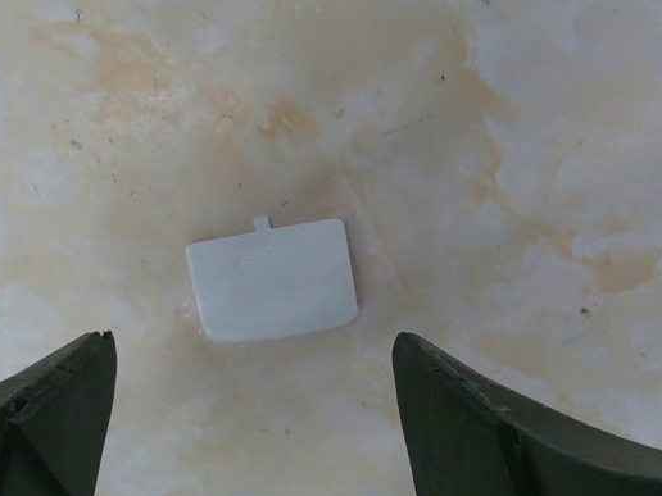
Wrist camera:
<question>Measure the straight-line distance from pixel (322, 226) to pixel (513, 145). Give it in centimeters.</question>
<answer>About 5.9 cm.</answer>
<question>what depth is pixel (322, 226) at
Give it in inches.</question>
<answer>About 6.6 in.</answer>
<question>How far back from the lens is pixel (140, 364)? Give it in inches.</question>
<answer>Depth: 7.2 in.</answer>
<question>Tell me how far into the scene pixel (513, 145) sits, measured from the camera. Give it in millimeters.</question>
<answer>I'd estimate 167 mm.</answer>
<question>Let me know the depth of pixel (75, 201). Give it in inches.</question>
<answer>Looks like 6.4 in.</answer>
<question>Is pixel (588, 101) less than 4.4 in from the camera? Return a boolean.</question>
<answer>False</answer>
